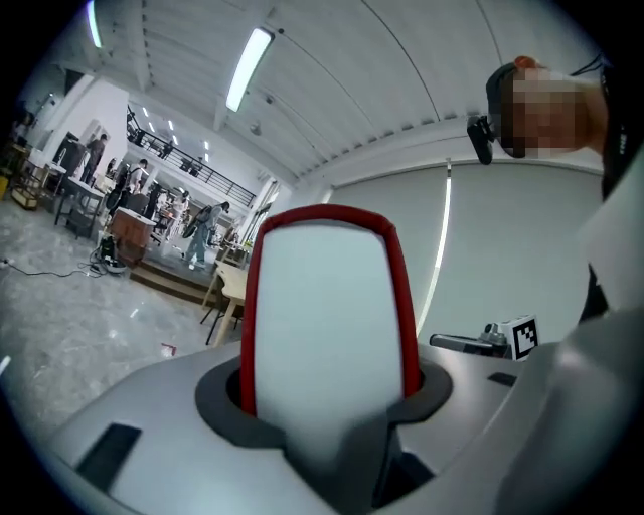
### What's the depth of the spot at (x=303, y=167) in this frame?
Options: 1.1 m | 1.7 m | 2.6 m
2.6 m

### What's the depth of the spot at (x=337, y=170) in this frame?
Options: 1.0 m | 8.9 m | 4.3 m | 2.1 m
2.1 m

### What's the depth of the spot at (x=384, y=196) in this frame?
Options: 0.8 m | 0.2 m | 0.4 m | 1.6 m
1.6 m

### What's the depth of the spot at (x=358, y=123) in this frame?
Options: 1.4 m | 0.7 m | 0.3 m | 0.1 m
1.4 m

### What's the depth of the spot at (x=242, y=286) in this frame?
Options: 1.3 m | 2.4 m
1.3 m

